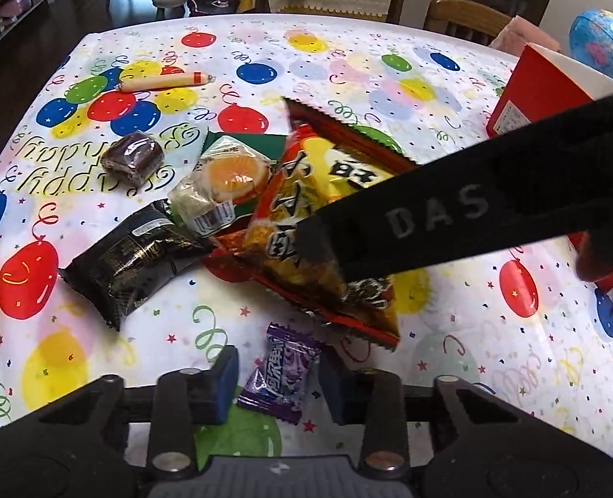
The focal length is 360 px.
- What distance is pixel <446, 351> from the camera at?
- 18.5 centimetres
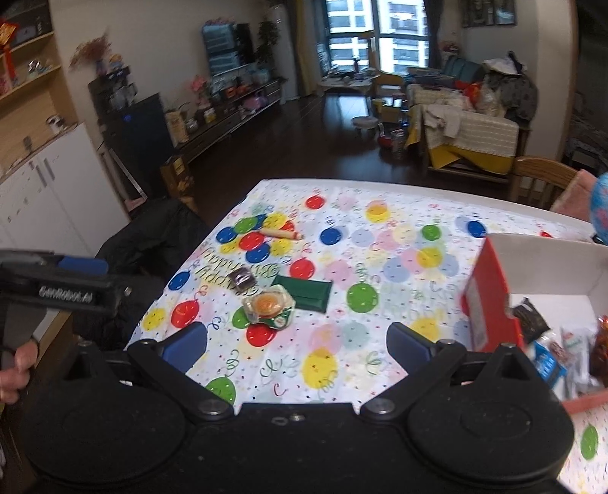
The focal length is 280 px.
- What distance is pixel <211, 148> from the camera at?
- 289.6 centimetres
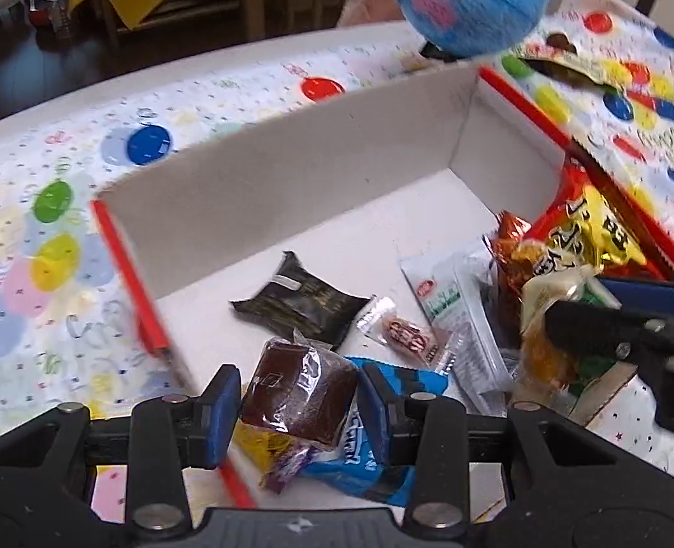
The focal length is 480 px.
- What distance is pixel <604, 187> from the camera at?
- 23.9 centimetres
